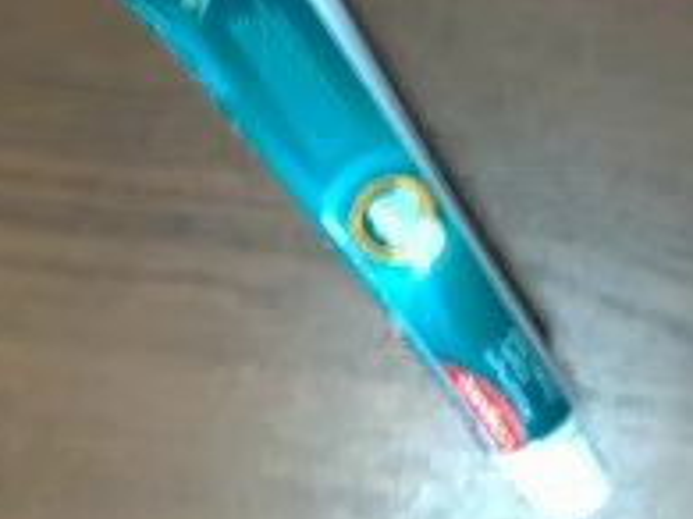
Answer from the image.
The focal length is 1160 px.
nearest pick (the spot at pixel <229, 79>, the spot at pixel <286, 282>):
The spot at pixel <229, 79>
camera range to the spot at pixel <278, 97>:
7.8 in
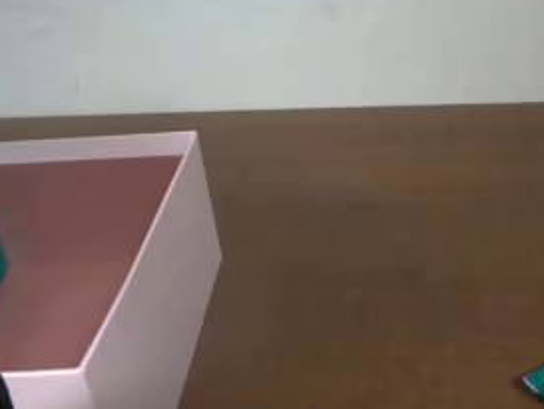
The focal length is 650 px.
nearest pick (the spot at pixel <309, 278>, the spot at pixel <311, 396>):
The spot at pixel <311, 396>
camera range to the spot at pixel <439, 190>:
18.7 in
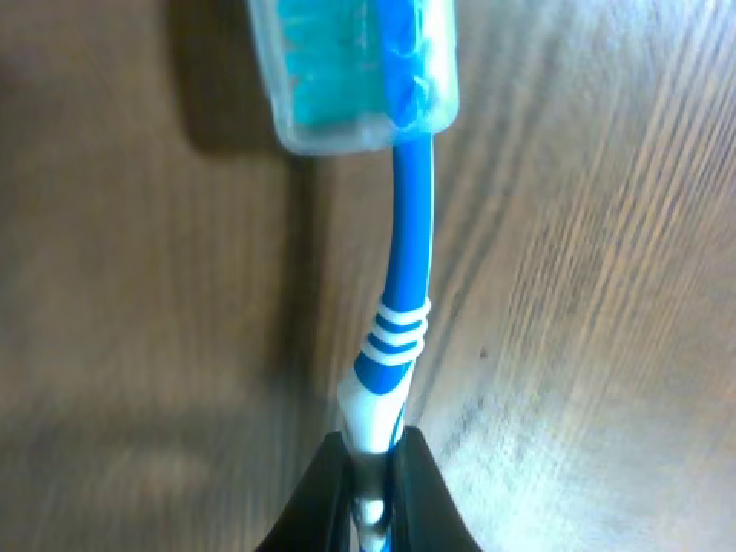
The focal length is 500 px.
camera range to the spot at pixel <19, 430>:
3.7 in
